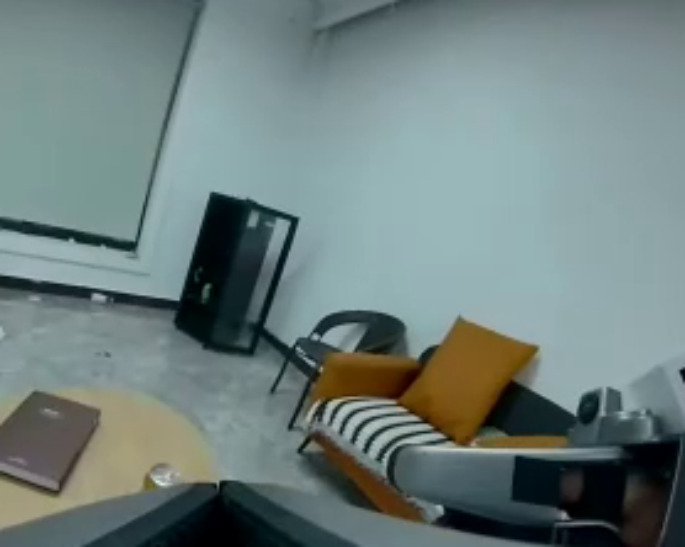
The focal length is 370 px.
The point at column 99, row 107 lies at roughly 2.40 m from the camera.
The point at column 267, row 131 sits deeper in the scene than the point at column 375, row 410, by 1.63 m.
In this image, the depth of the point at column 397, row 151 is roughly 2.50 m.
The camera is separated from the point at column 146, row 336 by 2.29 m.
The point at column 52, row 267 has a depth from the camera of 2.27 m.
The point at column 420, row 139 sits 2.38 m from the camera.
